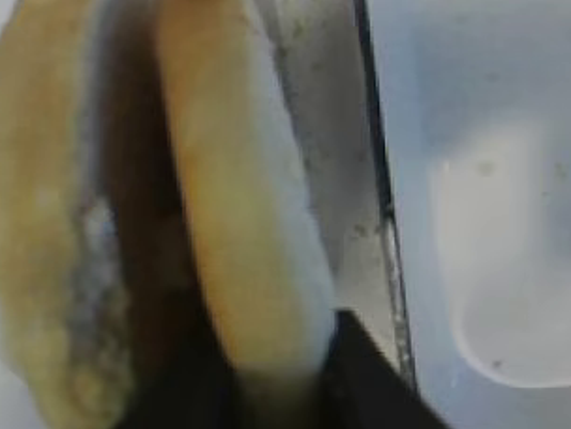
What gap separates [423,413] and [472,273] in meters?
0.115

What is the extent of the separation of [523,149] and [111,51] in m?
0.104

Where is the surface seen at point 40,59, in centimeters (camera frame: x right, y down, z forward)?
(-3.1, -1.9, 11.4)

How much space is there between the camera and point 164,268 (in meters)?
0.117

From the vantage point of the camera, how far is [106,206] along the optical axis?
111mm

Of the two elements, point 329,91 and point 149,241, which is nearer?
point 149,241

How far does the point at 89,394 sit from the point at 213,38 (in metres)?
0.045

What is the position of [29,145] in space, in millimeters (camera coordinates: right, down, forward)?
(-31, -8, 111)

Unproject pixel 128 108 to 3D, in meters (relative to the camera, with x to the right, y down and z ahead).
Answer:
(-0.020, -0.014, 0.118)

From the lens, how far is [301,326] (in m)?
0.102

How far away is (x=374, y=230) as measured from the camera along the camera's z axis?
0.666 ft

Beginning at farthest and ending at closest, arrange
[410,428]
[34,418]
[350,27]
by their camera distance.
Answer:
[34,418]
[350,27]
[410,428]

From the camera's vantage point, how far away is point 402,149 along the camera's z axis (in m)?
0.194

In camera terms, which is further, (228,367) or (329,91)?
(329,91)

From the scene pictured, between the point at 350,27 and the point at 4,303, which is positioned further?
the point at 350,27

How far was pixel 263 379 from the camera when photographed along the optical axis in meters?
0.102

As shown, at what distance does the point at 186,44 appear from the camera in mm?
109

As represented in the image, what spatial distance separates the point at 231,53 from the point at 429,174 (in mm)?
96

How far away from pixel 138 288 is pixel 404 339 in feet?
0.339

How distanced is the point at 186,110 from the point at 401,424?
0.042 metres

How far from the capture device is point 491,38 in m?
0.185

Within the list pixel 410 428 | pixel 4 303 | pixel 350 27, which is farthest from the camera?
pixel 350 27

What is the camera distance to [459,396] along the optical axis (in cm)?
20.9
